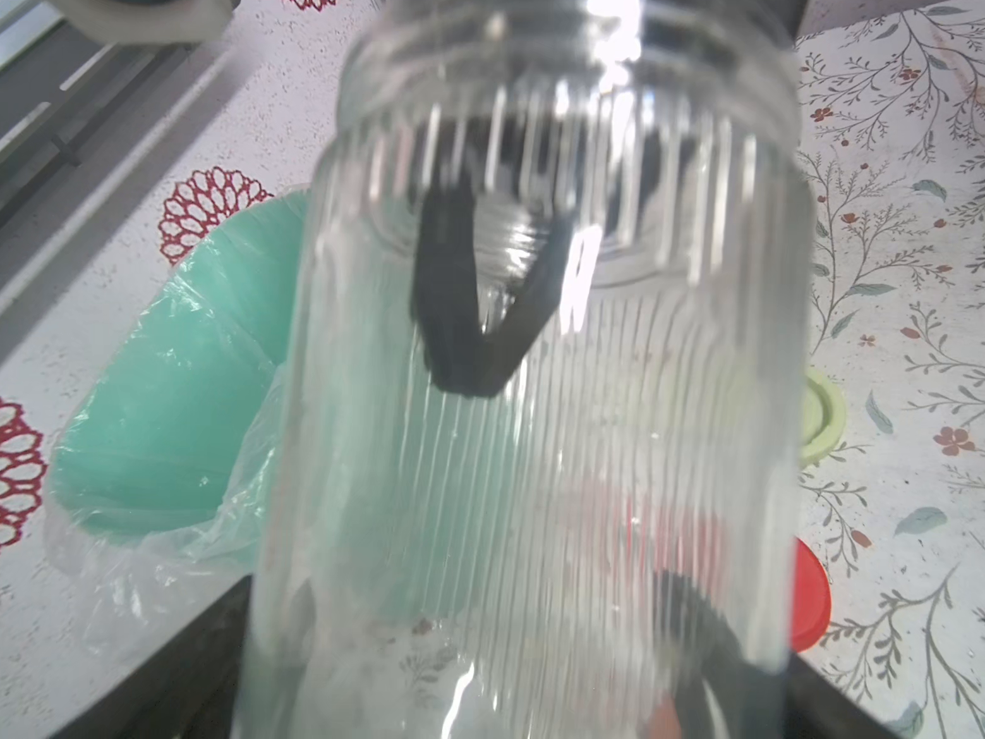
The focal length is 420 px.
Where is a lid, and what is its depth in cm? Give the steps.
Pixel: (823, 408)
Edges: (822, 456), (824, 376)
Size in the image = √((824 - 822)² + (456 - 376)²) = 80 px
True size ≈ 5.7 cm
Depth = focal length · true size / size in the image = 420 · 5.7 / 80 = 29.9 cm
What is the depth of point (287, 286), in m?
0.341
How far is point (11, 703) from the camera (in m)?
0.407
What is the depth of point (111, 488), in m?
0.236
